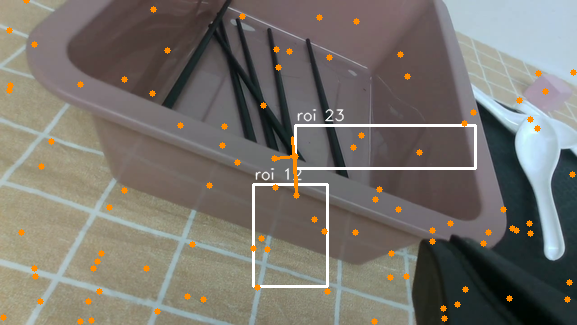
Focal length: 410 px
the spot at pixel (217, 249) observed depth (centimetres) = 22.9
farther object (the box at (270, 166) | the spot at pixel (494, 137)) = spot at pixel (494, 137)
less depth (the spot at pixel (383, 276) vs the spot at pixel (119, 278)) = spot at pixel (119, 278)
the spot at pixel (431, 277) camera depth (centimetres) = 10.2
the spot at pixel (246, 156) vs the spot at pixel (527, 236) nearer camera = spot at pixel (246, 156)
